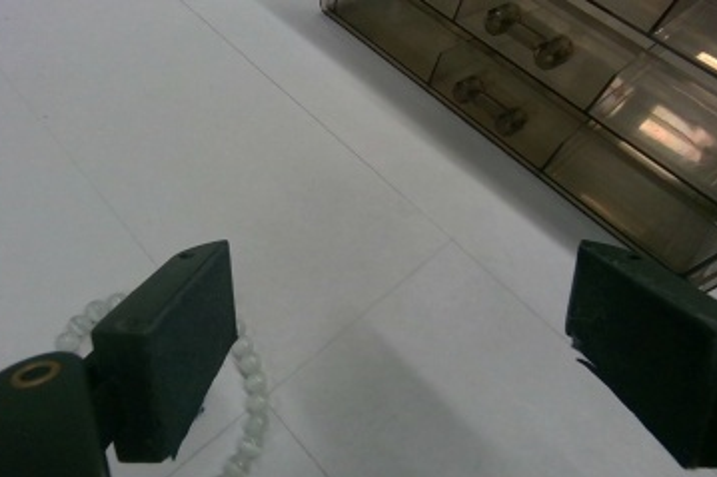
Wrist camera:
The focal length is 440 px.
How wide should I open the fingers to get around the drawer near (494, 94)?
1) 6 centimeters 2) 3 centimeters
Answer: 2
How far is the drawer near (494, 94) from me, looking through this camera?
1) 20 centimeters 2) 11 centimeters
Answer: 1
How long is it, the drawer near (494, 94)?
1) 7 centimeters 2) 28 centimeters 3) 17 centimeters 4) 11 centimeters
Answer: 1
